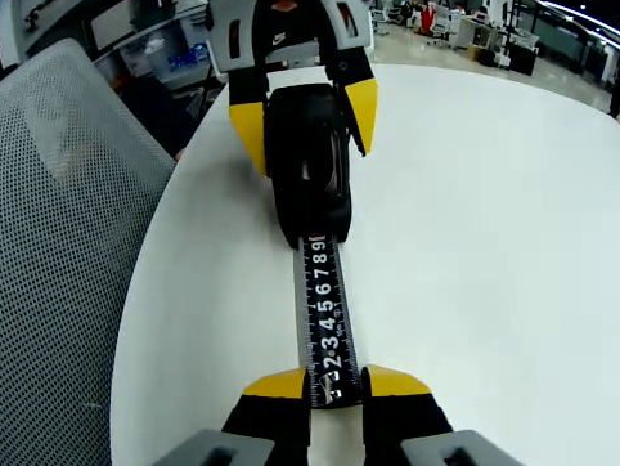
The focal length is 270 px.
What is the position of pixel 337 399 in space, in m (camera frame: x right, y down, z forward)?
(0.011, 0.073, 0.102)

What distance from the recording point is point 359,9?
121mm

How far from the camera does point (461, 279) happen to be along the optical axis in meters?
0.148

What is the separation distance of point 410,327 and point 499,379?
62mm

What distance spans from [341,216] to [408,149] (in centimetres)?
13.3

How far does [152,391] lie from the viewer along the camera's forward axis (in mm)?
121

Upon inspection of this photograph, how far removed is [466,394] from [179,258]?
0.202 metres

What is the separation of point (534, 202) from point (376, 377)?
216mm

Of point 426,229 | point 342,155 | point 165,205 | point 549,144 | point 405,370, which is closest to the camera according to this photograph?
point 405,370

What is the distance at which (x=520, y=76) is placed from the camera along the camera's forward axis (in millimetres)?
2746

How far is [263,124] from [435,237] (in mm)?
133

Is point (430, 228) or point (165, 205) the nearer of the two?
point (430, 228)

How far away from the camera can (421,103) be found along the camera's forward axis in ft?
1.026

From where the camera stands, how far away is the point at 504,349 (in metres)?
0.115

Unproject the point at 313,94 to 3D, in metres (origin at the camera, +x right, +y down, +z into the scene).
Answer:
(0.000, -0.075, 0.134)

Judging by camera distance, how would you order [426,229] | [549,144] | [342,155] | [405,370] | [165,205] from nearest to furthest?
[405,370]
[342,155]
[426,229]
[165,205]
[549,144]

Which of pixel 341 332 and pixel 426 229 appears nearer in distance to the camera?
pixel 341 332

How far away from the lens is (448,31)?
334.8cm

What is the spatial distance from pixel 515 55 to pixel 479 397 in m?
5.074

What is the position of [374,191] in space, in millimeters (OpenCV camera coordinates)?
(50, -33, 206)

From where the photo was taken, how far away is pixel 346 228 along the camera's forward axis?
16.2 centimetres

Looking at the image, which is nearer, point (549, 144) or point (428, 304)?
point (428, 304)

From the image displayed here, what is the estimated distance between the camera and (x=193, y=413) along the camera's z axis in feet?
0.372
